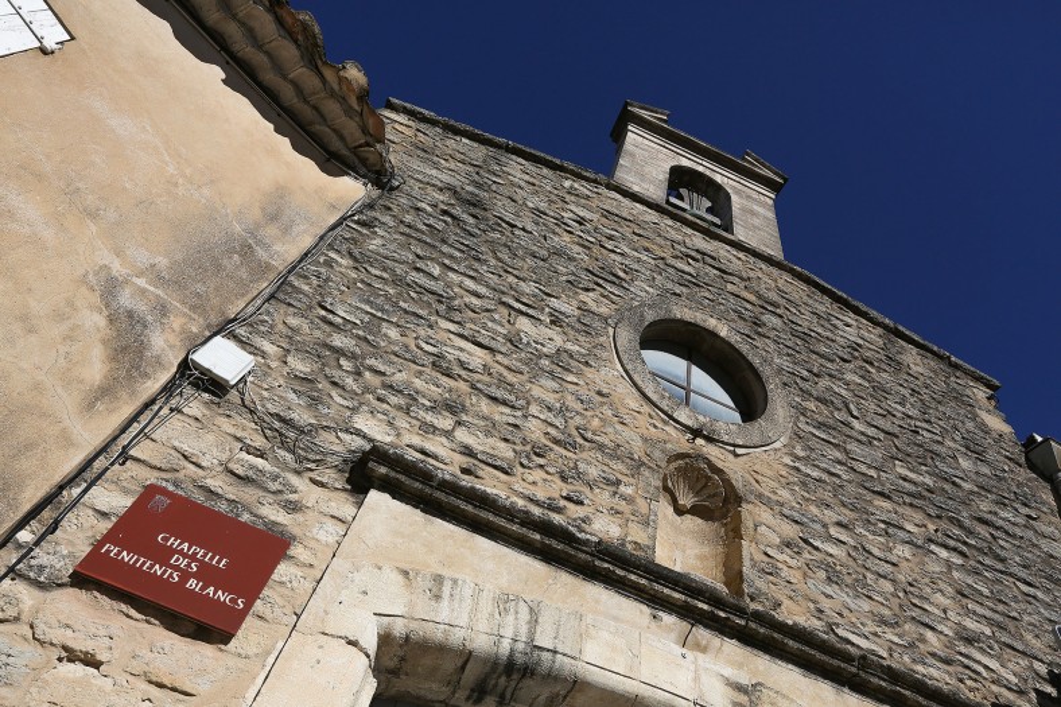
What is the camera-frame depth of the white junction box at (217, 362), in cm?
302.5
